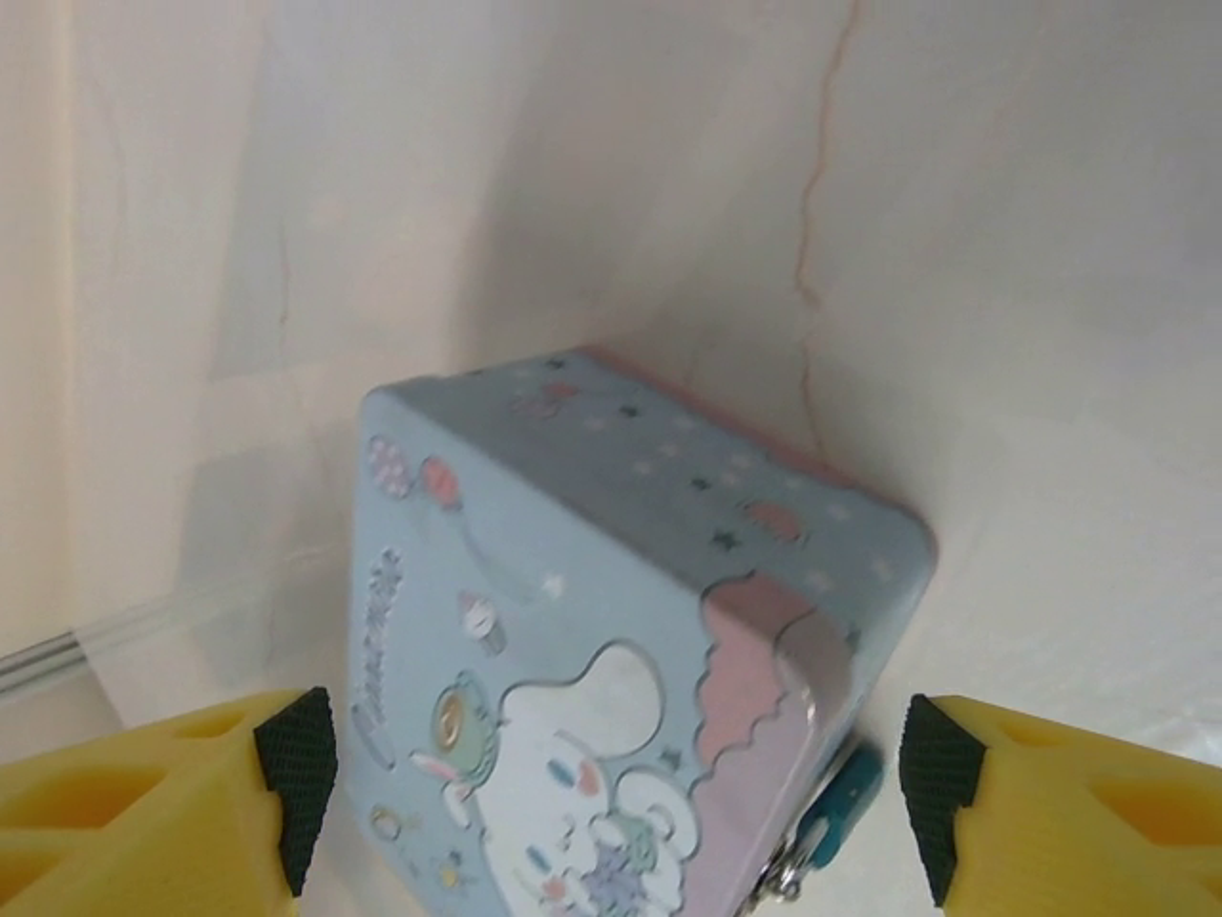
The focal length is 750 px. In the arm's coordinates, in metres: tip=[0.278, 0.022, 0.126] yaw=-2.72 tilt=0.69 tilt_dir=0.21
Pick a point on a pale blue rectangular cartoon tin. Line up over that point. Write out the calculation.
Pale blue rectangular cartoon tin: pixel (631, 616)
Spot straight below the gripper: (920, 479)
Error right in the image ≈ -0.029 m
Error up in the image ≈ -0.013 m
Image right, in the arm's axes = (cos(yaw), sin(yaw)) = (cos(-2.72), sin(-2.72)) = (-0.912, -0.409)
Image up, in the arm's axes = (-sin(yaw), cos(yaw)) = (0.409, -0.912)
Move = error right × image right + error up × image up = -0.029 × (-0.912, -0.409) + (-0.013) × (0.409, -0.912) = (0.021, 0.024) m
New position = tip + move = (0.278, 0.022) + (0.021, 0.024) = (0.299, 0.046) m
Distance to move = √(0.021² + 0.024²) = 0.032 m
Lined up already (within 0.02 m)? 0.032 ≥ 0.02, so no
